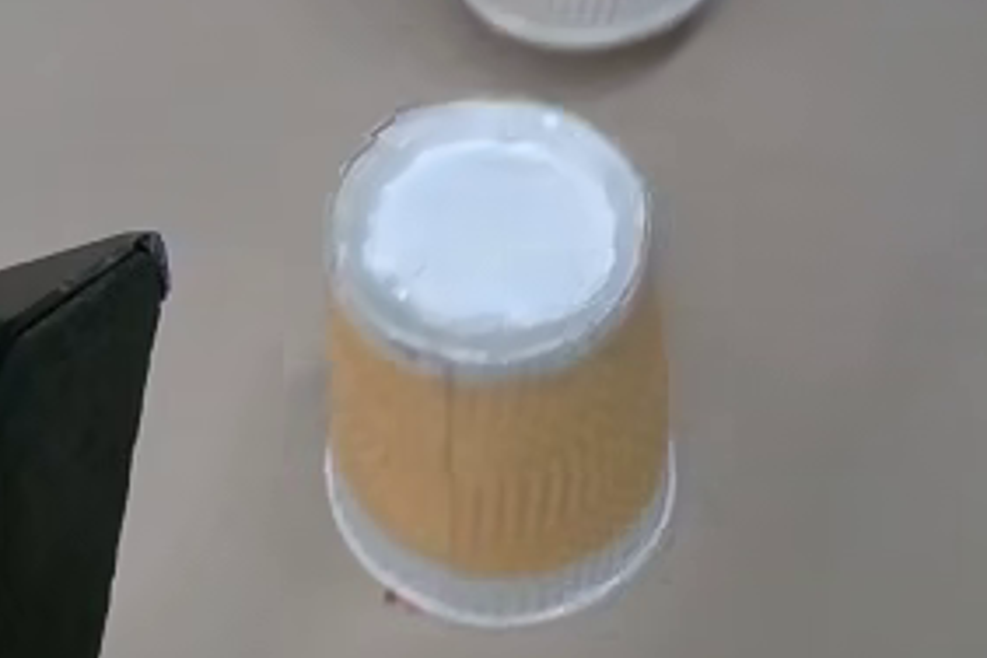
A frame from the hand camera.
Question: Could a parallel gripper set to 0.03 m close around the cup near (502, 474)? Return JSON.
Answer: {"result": false}

